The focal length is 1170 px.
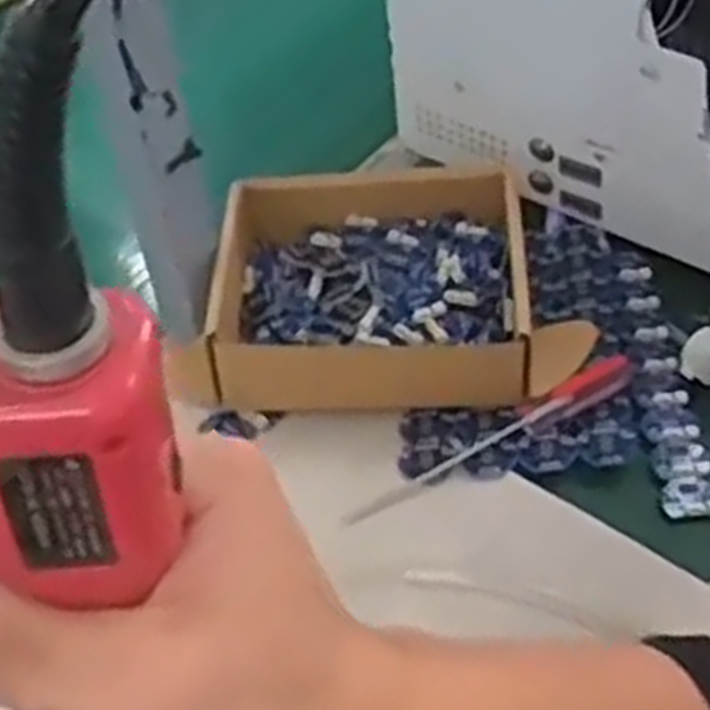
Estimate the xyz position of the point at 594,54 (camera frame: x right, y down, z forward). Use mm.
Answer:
(129, -161, 612)

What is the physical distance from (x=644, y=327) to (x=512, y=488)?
4.96 inches

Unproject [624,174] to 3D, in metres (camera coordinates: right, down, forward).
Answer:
(0.154, -0.103, 0.655)

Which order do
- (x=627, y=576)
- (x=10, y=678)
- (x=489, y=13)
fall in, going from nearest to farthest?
(x=10, y=678) → (x=627, y=576) → (x=489, y=13)

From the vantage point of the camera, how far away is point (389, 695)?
0.298 metres

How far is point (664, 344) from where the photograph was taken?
2.101 feet

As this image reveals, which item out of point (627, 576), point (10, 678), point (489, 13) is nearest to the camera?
point (10, 678)

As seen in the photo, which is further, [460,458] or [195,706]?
[460,458]

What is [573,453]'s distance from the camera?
60.1 centimetres

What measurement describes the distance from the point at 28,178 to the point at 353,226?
504 millimetres

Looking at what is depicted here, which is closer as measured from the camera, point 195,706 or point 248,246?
point 195,706

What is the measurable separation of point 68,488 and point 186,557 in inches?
1.84

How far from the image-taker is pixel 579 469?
597mm

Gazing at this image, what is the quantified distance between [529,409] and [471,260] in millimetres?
94

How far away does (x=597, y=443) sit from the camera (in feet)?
1.975

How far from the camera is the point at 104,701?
261mm

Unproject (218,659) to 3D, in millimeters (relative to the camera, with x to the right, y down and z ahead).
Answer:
(-29, 65, 270)

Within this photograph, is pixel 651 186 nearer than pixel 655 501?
No

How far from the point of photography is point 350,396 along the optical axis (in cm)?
62.5

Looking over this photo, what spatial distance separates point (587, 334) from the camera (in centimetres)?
62.9

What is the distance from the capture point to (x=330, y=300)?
64.7cm

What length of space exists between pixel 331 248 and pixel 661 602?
26.3cm

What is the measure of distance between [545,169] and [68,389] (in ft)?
1.684
